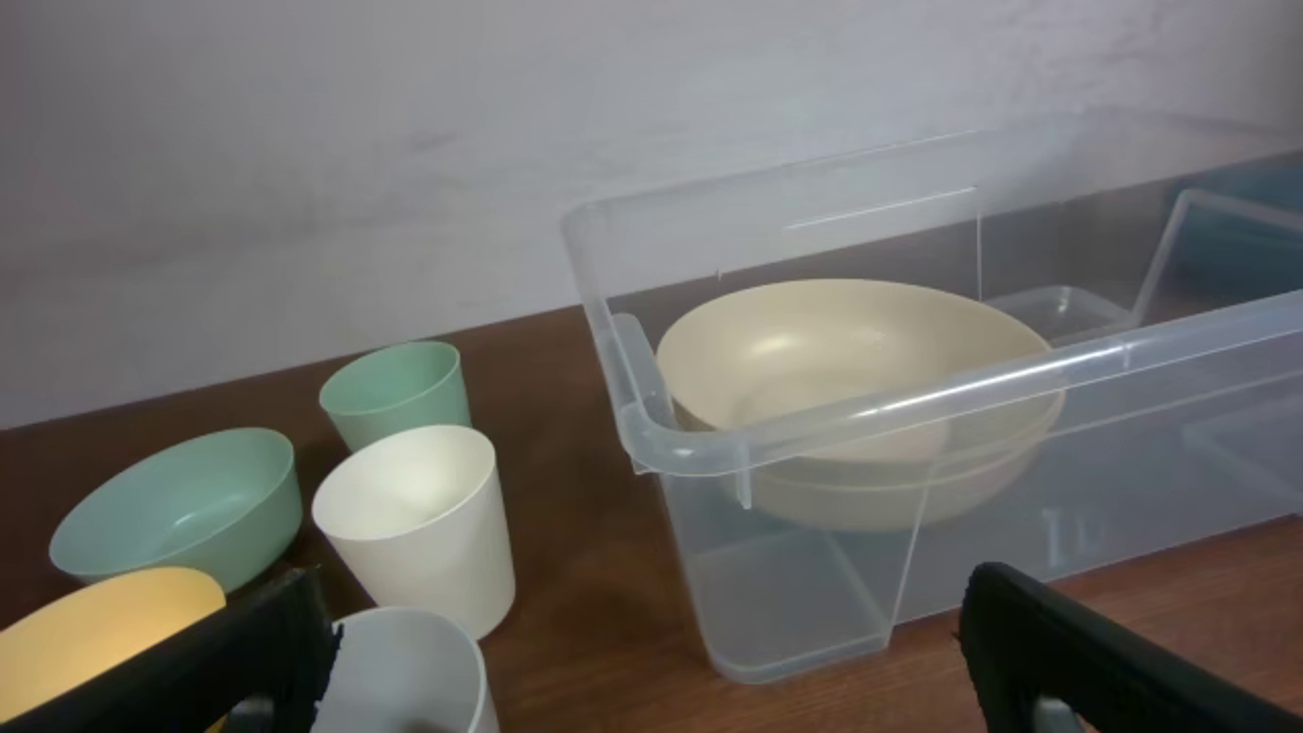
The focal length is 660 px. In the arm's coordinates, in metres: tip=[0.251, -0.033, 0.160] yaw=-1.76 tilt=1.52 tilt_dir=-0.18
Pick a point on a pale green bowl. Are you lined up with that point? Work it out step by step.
Pale green bowl: pixel (200, 510)
Going straight down, the gripper lands: below the image
Error right in the image ≈ -0.314 m
Error up in the image ≈ 0.250 m
Image right, in the arm's axes = (cos(yaw), sin(yaw)) = (cos(-1.76), sin(-1.76)) = (-0.188, -0.982)
Image up, in the arm's axes = (-sin(yaw), cos(yaw)) = (0.982, -0.188)
Move = error right × image right + error up × image up = -0.314 × (-0.188, -0.982) + 0.250 × (0.982, -0.188) = (0.305, 0.261) m
Target = tip + move = (0.251, -0.033) + (0.305, 0.261) = (0.556, 0.228) m
Distance to move = √(0.305² + 0.261²) = 0.401 m
Lined up (within 0.02 m)? 0.401 ≥ 0.02, so no
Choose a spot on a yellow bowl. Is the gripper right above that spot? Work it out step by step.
Yellow bowl: pixel (106, 622)
Going straight down, the gripper lands: below the image
Error right in the image ≈ -0.274 m
Error up in the image ≈ 0.139 m
Image right, in the arm's axes = (cos(yaw), sin(yaw)) = (cos(-1.76), sin(-1.76)) = (-0.188, -0.982)
Image up, in the arm's axes = (-sin(yaw), cos(yaw)) = (0.982, -0.188)
Move = error right × image right + error up × image up = -0.274 × (-0.188, -0.982) + 0.139 × (0.982, -0.188) = (0.188, 0.243) m
Target = tip + move = (0.251, -0.033) + (0.188, 0.243) = (0.439, 0.210) m
Distance to move = √(0.188² + 0.243²) = 0.307 m
Lined up (within 0.02 m)? 0.307 ≥ 0.02, so no
